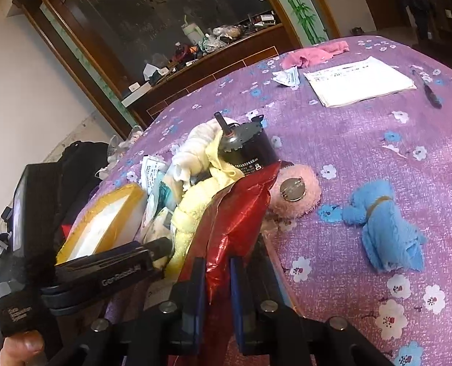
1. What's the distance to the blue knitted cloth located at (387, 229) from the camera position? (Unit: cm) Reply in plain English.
The camera is separated from the blue knitted cloth located at (387, 229) by 11.0 cm.
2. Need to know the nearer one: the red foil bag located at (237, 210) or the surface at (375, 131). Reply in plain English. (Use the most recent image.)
Between the red foil bag located at (237, 210) and the surface at (375, 131), the one more in the foreground is the red foil bag located at (237, 210).
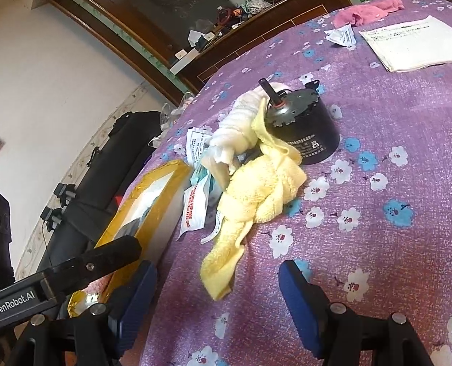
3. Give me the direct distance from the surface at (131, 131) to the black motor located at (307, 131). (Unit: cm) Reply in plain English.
Between the surface at (131, 131) and the black motor located at (307, 131), the distance is 151.0 cm.
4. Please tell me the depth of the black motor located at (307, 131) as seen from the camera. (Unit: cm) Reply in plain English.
The range from the camera to the black motor located at (307, 131) is 18.3 cm.
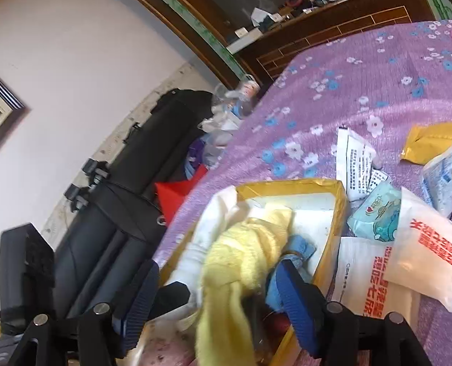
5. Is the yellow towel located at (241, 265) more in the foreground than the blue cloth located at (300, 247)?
yep
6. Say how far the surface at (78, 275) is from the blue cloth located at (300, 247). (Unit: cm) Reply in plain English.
distance from the surface at (78, 275) to the blue cloth located at (300, 247) is roughly 112.7 cm
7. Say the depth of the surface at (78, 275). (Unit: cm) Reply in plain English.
The z-distance from the camera to the surface at (78, 275) is 87.0 cm.
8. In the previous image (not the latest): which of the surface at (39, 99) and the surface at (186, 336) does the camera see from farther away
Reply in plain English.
Between the surface at (39, 99) and the surface at (186, 336), the greater distance from the camera belongs to the surface at (39, 99).
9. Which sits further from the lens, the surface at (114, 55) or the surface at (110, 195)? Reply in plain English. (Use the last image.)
Comparing the surface at (114, 55) and the surface at (110, 195), the more distant object is the surface at (114, 55).
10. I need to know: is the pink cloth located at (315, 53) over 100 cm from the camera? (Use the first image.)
nope
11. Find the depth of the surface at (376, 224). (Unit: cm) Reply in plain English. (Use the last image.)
Looking through the camera, the surface at (376, 224) is about 15.1 cm away.
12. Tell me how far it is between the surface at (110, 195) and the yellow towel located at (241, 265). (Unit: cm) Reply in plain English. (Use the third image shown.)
The actual distance between the surface at (110, 195) and the yellow towel located at (241, 265) is close to 108.9 cm.
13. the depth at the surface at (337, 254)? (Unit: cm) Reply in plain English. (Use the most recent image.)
Measured from the camera, the surface at (337, 254) is 16.1 cm away.
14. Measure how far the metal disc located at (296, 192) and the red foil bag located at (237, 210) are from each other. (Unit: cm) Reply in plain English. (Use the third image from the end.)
The real-world distance between the metal disc located at (296, 192) and the red foil bag located at (237, 210) is approximately 8.1 cm.
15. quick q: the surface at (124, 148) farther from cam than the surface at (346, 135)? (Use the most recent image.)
yep
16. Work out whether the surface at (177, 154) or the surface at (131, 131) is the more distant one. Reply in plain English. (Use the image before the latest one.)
Of the two, the surface at (177, 154) and the surface at (131, 131), the farther is the surface at (131, 131).
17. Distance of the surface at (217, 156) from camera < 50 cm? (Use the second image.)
yep
